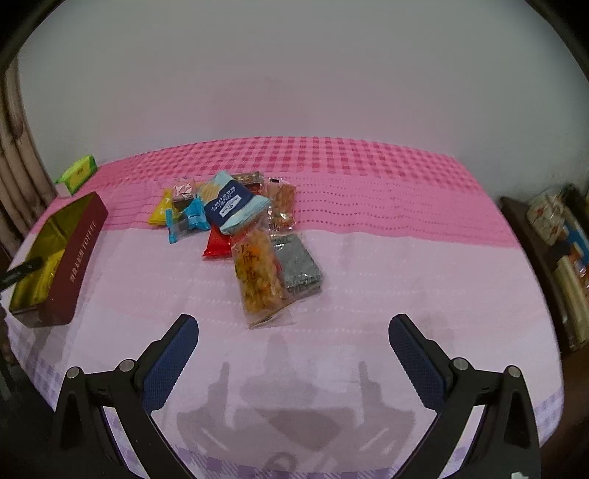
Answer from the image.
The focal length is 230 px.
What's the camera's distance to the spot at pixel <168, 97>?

Maybe 37.7 cm.

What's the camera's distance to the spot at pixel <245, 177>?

Maybe 30.9 cm.

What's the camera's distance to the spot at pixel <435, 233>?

Maybe 25.7 cm.

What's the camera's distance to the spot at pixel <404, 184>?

Maybe 32.8 cm.

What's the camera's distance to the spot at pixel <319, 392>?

Maybe 15.4 cm.

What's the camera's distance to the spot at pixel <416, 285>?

Maybe 21.1 cm.

